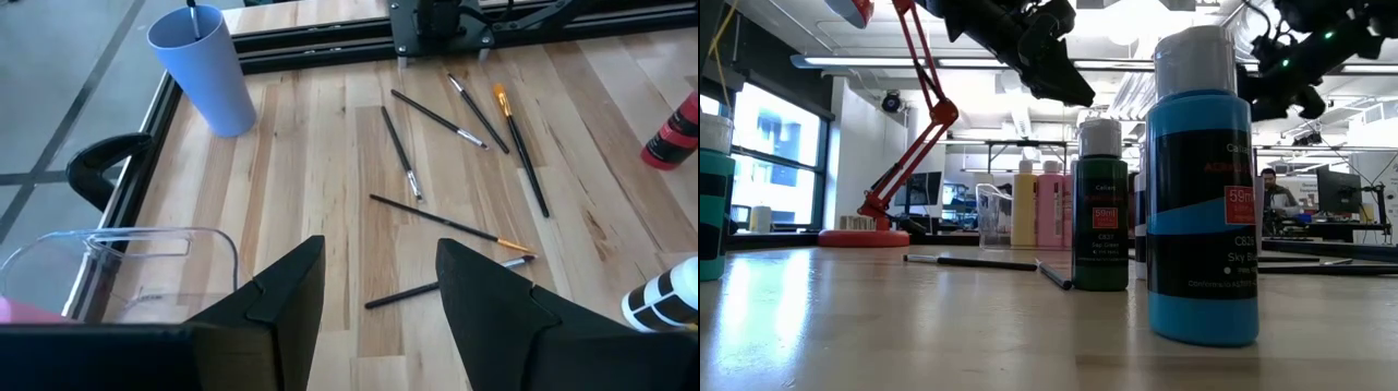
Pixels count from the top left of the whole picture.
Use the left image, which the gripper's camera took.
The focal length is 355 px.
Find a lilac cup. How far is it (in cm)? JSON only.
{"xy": [204, 66], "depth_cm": 34.8}
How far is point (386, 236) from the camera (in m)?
0.338
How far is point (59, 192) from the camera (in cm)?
159.3
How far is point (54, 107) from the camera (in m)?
1.967
